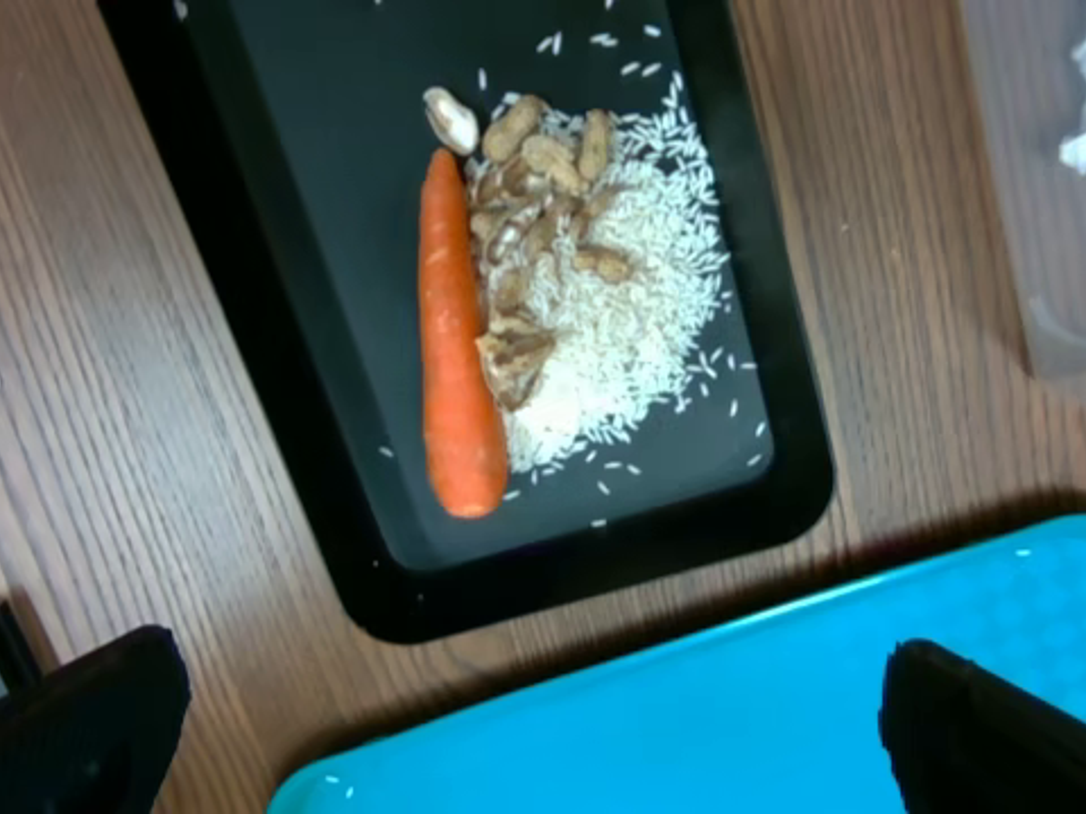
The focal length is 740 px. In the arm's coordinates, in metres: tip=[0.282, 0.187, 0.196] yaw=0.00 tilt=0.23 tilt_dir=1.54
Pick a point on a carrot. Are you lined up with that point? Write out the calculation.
Carrot: at (460, 419)
Going straight down, the gripper lands at: (532, 394)
Offset right in the picture ≈ -0.026 m
Offset up in the picture ≈ -0.009 m
Picture right, in the arm's axes = (cos(yaw), sin(yaw)) = (cos(0.00), sin(0.00)) = (1.000, 0.000)
Picture up, in the arm's axes = (-sin(yaw), cos(yaw)) = (0.000, 1.000)
Move = offset right · picture right + offset up · picture up = -0.026 · (1.000, 0.000) + (-0.009) · (0.000, 1.000) = (-0.026, -0.009) m
New position = tip + move = (0.282, 0.187) + (-0.026, -0.009) = (0.256, 0.178) m
Distance to move = √((-0.026)² + (-0.009)²) = 0.028 m
Lined up (within 0.02 m)? 0.028 ≥ 0.02, so no
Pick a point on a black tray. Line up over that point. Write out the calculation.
Black tray: at (279, 82)
Going straight down, the gripper lands at: (532, 394)
Offset right in the picture ≈ -0.093 m
Offset up in the picture ≈ 0.111 m
Picture right, in the arm's axes = (cos(yaw), sin(yaw)) = (cos(0.00), sin(0.00)) = (1.000, 0.000)
Picture up, in the arm's axes = (-sin(yaw), cos(yaw)) = (0.000, 1.000)
Move = offset right · picture right + offset up · picture up = -0.093 · (1.000, 0.000) + 0.111 · (0.000, 1.000) = (-0.093, 0.111) m
New position = tip + move = (0.282, 0.187) + (-0.093, 0.111) = (0.189, 0.298) m
Distance to move = √((-0.093)² + 0.111²) = 0.145 m
Lined up already (within 0.02 m)? 0.145 ≥ 0.02, so no
